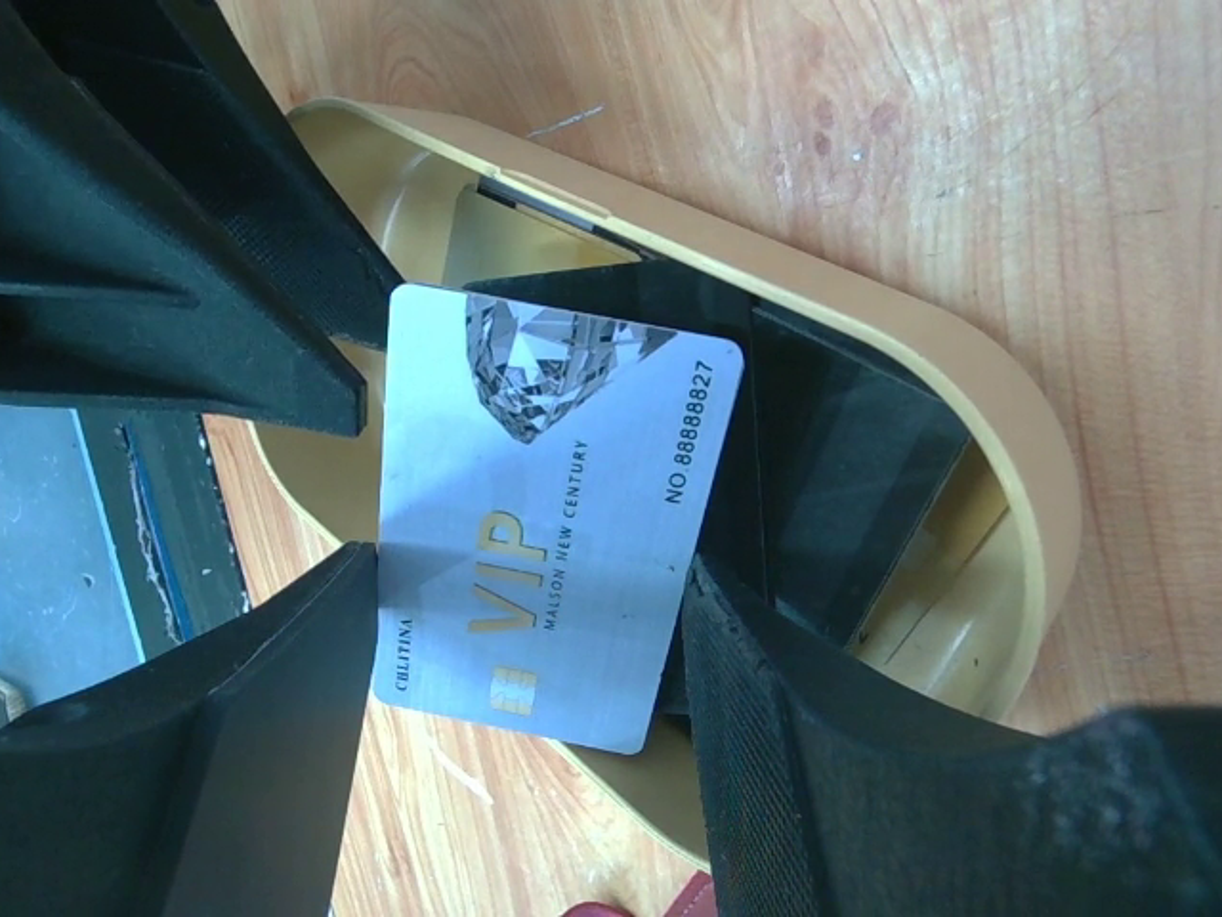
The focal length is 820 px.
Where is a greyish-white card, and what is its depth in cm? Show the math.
Location: (558, 409)
Edge pixels: (382, 492), (693, 549)
Size in pixels = √((693 − 382)² + (549 − 492)²) = 316 px
Real size ≈ 5.3 cm
Distance from the camera = focal length × real size / size in pixels = 820 × 5.3 / 316 = 13.8 cm
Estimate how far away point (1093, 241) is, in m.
0.126
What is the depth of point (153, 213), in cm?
13.1
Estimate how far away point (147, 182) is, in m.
0.132
